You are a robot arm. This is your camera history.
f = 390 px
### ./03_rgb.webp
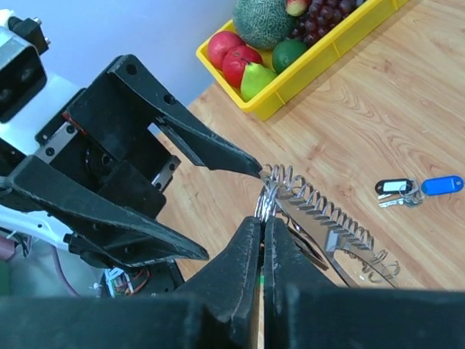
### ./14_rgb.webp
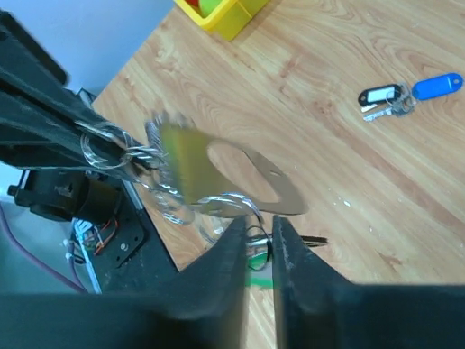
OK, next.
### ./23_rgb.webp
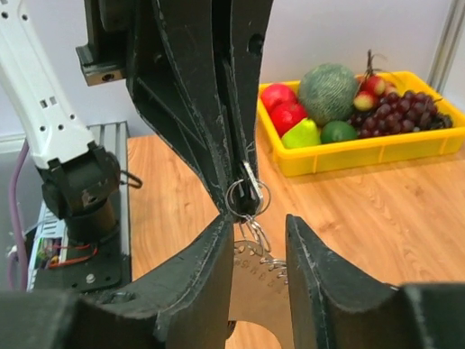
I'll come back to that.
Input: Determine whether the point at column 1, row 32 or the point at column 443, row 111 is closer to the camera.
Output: Should be the point at column 1, row 32.
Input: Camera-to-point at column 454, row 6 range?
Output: It's about 79.5 cm away.
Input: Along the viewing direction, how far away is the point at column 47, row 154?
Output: 44.3 cm or so.
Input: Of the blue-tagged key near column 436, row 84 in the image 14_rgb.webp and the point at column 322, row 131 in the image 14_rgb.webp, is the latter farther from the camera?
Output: Yes.
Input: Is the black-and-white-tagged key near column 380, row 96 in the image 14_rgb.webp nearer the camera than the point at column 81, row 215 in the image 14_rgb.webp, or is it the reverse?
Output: It looks like the black-and-white-tagged key near column 380, row 96 in the image 14_rgb.webp is nearer.
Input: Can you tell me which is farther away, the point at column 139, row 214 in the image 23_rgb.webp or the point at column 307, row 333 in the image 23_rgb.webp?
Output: The farther one is the point at column 139, row 214 in the image 23_rgb.webp.
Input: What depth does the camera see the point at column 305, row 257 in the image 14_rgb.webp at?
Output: Looks like 9.8 cm.
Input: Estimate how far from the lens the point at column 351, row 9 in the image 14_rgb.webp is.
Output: Estimated at 48.4 cm.
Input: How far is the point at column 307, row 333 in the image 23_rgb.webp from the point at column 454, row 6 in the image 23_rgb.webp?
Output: They're about 93.7 cm apart.
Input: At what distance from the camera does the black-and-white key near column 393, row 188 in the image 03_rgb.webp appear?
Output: The depth is 49.1 cm.
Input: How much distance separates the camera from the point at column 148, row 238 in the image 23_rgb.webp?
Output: About 56.7 cm.
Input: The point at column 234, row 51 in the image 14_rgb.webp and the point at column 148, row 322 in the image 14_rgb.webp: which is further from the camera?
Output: The point at column 234, row 51 in the image 14_rgb.webp is the farther one.
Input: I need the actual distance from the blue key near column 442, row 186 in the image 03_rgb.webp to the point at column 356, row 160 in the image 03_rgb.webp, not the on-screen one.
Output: ~12.5 cm
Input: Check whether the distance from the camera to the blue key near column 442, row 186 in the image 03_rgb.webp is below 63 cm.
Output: Yes.
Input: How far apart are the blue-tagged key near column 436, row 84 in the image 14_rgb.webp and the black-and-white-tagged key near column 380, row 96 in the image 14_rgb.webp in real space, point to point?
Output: Just about 5.7 cm.
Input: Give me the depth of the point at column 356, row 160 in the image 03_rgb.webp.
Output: The camera is 54.7 cm from the point at column 356, row 160 in the image 03_rgb.webp.
